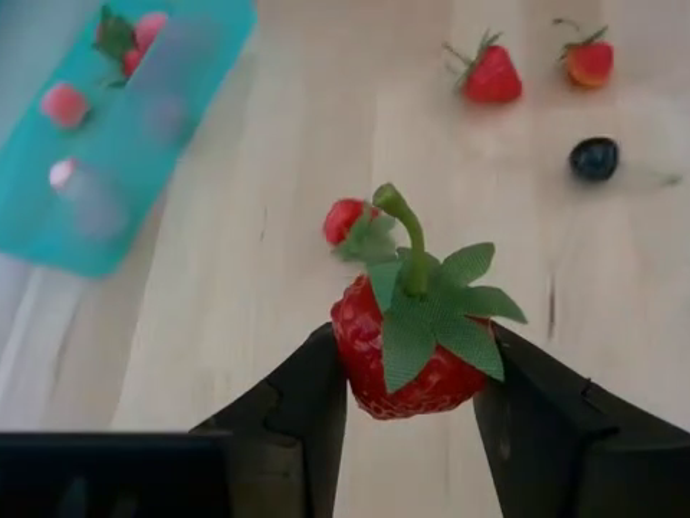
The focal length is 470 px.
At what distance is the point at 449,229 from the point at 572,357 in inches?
3.59

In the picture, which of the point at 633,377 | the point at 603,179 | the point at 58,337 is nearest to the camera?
the point at 633,377

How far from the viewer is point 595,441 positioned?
2.18 inches

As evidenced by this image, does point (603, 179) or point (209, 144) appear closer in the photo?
point (603, 179)

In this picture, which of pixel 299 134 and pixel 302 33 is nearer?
pixel 299 134

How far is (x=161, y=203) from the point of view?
0.31 meters

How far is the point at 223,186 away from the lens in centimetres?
30.6

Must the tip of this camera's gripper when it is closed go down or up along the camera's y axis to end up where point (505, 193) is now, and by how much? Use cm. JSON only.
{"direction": "up", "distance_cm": 5.7}

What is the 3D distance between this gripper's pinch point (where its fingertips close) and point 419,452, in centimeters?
13.4

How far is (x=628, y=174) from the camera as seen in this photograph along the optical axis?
250 millimetres

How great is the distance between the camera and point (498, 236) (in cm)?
25.3

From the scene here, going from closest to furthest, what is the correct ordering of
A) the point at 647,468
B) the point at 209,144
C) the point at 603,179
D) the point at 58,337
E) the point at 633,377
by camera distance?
the point at 647,468 < the point at 633,377 < the point at 603,179 < the point at 58,337 < the point at 209,144

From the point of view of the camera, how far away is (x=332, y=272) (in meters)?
0.27

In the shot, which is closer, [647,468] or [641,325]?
[647,468]

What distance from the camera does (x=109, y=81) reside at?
370 mm

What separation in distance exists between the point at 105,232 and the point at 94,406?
0.348 feet

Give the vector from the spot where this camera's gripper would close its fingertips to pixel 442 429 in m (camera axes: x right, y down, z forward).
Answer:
(0.034, 0.062, 0.112)

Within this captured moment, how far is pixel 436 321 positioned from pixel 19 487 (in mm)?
61

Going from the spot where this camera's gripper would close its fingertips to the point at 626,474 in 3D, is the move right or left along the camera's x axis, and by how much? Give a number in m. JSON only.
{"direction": "right", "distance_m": 0.016}

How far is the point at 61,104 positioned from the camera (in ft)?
1.14

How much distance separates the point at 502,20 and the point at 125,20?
0.28m

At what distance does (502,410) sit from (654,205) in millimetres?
226

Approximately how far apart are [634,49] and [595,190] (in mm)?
103

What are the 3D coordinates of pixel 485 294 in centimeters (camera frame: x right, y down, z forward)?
(2.6, 0.7, 8.6)

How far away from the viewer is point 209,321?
27.0cm

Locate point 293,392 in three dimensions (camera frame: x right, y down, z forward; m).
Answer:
(-0.008, 0.020, 0.070)

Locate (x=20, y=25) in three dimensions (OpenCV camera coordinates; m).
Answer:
(-0.277, -0.200, 0.401)
